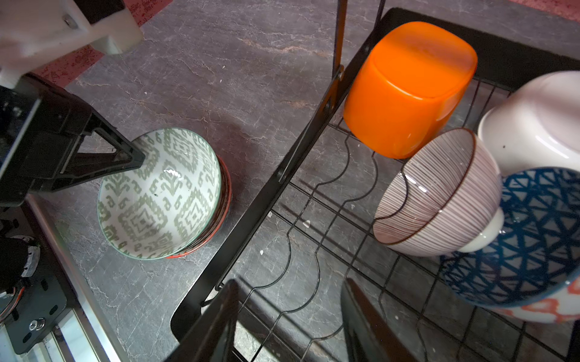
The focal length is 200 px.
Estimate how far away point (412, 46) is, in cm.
19.1
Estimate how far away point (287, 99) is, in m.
0.315
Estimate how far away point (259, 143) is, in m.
0.294
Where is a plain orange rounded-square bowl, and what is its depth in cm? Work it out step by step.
Position in the image: (415, 74)
Opposite edges: (364, 63), (451, 114)
Span in pixels = sqrt((451 - 364)**2 + (114 - 63)**2) = 101 px
Real span ~ 9.2 cm
Depth = focal length * real span / span in pixels = 200 * 9.2 / 101 = 18.2 cm
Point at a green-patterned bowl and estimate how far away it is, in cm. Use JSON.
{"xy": [158, 201], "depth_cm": 23.0}
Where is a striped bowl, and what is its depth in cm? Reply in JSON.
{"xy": [439, 213], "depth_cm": 13.2}
